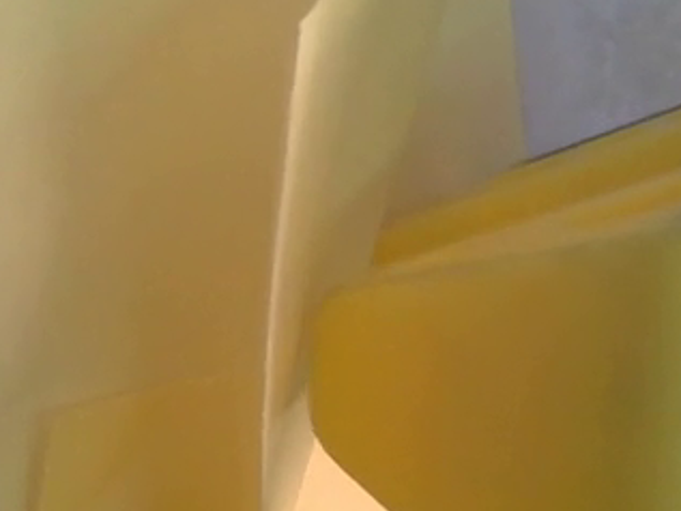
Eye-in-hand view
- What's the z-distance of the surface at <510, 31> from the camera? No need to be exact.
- The camera is 6 inches from the surface at <510, 31>.
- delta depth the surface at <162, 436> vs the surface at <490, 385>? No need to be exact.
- Roughly 1 inch farther from the camera.
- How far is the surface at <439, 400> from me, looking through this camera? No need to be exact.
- About 3 inches from the camera.
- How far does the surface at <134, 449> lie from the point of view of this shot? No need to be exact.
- It's 3 inches away.
